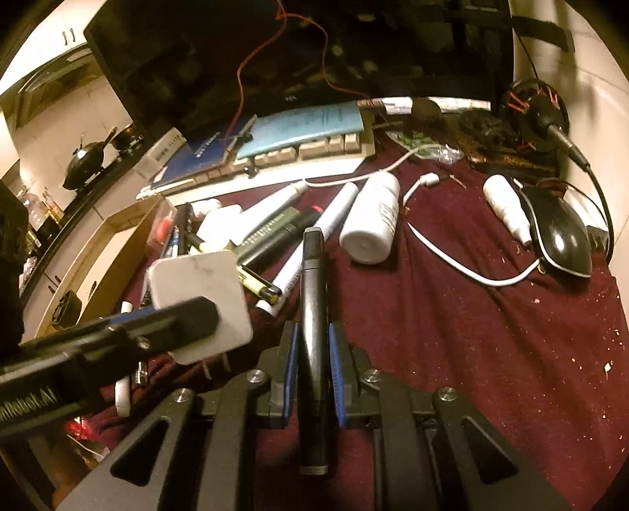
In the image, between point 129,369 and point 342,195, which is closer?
point 129,369

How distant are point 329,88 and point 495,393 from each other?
0.41m

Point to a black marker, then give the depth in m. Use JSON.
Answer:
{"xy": [312, 335], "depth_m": 0.118}

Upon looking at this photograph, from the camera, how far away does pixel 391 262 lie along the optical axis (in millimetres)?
162

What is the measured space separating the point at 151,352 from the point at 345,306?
0.370 ft

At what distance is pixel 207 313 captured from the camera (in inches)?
3.91

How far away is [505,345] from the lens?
100mm

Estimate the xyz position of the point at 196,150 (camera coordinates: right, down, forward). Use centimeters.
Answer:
(-20.3, -18.3, 35.8)

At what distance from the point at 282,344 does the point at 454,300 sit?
10.5cm

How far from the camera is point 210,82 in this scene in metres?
0.32

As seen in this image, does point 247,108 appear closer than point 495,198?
No

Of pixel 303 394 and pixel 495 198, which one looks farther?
pixel 495 198

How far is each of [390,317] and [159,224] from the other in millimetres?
277

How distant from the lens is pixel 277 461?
9.2cm

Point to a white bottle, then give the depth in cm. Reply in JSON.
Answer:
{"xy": [372, 219], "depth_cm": 15.1}

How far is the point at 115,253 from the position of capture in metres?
0.30

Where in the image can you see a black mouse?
[560,235]

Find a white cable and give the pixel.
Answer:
(445,256)

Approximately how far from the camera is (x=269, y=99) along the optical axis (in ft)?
1.12

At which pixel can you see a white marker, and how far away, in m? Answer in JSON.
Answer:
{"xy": [336, 208], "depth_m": 0.201}

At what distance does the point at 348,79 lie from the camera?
0.29 m

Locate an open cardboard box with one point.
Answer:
(101, 251)

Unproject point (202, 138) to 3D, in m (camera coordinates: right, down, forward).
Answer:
(-0.206, -0.220, 0.382)
